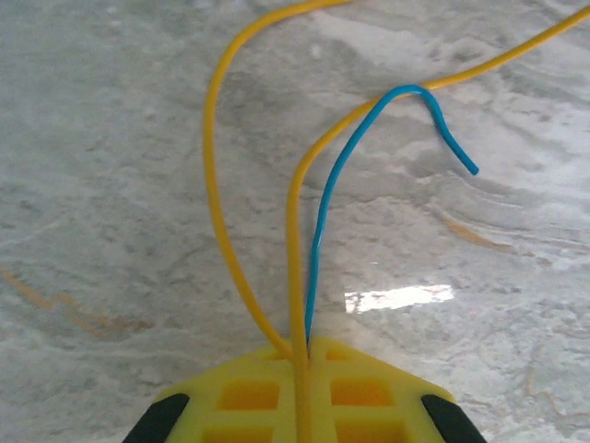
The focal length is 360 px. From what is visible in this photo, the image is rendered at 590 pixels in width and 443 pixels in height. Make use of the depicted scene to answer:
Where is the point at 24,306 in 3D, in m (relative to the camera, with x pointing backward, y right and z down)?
(-0.080, -0.061, 0.019)

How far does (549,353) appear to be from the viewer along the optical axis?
108mm

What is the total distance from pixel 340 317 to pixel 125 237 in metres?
0.055

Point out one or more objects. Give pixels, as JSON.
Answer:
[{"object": "yellow cable", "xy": [294, 240]}, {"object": "blue cable", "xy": [324, 197]}]

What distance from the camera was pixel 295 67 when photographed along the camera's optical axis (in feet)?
0.254

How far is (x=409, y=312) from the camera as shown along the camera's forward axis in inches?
3.81

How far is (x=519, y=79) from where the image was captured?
0.086 m

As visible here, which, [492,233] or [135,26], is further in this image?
[492,233]

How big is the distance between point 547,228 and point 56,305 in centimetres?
12.5

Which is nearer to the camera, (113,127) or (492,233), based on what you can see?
(113,127)

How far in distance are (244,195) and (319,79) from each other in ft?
0.099

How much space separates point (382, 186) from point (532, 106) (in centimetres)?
4.3

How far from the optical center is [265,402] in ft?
0.239

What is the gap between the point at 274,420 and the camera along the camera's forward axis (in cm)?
5.7

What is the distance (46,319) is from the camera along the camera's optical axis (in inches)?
3.20

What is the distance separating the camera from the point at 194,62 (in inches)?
2.91

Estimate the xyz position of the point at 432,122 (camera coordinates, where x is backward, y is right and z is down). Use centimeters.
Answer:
(-8.5, 3.2, -2.4)
